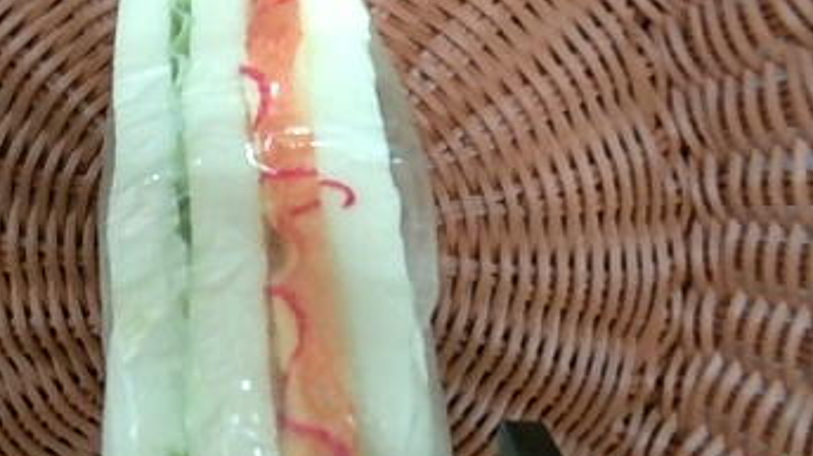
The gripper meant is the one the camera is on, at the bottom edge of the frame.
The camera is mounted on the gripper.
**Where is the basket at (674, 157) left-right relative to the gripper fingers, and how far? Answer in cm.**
Right: 10.7 centimetres

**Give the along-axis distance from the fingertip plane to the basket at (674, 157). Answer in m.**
0.075 metres

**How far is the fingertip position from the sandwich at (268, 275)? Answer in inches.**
1.8 inches

